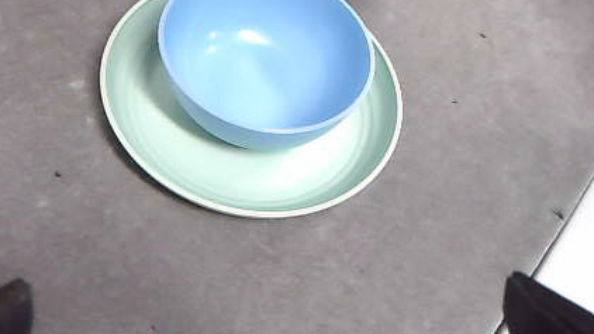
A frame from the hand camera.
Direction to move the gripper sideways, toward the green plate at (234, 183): left.
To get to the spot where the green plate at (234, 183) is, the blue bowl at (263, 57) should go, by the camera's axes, 1.8 cm left, 8.7 cm down and 5.9 cm back.
